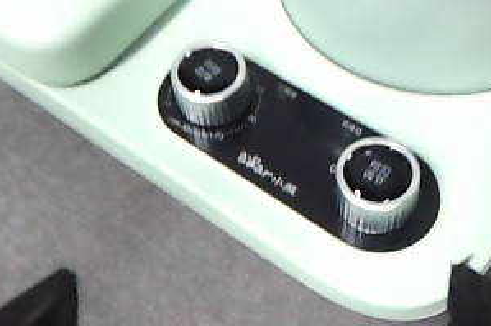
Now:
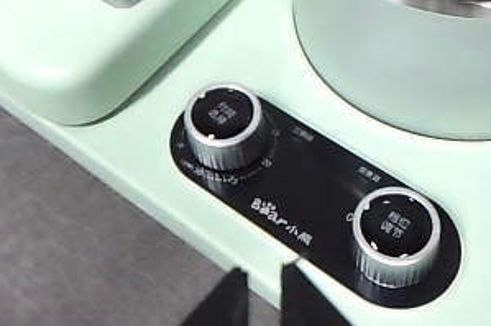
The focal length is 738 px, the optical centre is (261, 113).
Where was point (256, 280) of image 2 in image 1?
[244, 231]
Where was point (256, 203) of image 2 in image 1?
[243, 157]
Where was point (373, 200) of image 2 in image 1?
[356, 150]
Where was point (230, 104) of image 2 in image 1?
[216, 61]
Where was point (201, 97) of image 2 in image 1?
[187, 56]
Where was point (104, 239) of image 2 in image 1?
[93, 199]
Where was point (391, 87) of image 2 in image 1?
[372, 43]
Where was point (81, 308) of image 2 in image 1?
[72, 265]
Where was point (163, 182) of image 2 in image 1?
[151, 139]
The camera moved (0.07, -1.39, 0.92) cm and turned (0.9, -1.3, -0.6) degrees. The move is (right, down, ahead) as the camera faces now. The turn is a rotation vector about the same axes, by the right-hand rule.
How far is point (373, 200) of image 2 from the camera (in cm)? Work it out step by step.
Same point in image 1: (356, 150)
Lens distortion: small
Without the rotation = (356, 150) rotated by (-0.9, 1.3, 0.6) degrees = (373, 163)
Shift in y = 163 - 200 = -37 px
Pixels from centre = 163 - 113 = 50 px
Depth = (focal length · move down - pixels from centre · move ahead) / shift = (738 · (-1.39) - 50 · 0.92) / (-37) = (-1025.82 - 46) / (-37) = -1071.82 / (-37) = 29.0 cm
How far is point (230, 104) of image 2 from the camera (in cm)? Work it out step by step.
Same point in image 1: (216, 61)
Lens distortion: small
Without the rotation = (216, 61) rotated by (-0.9, 1.3, 0.6) degrees = (233, 72)
Shift in y = 72 - 104 = -32 px
Pixels from centre = 72 - 113 = -41 px
Depth = (focal length · move down - pixels from centre · move ahead) / shift = (738 · (-1.39) - (-41) · 0.92) / (-32) = (-1025.82 - (-37.72)) / (-32) = -988.1 / (-32) = 30.9 cm
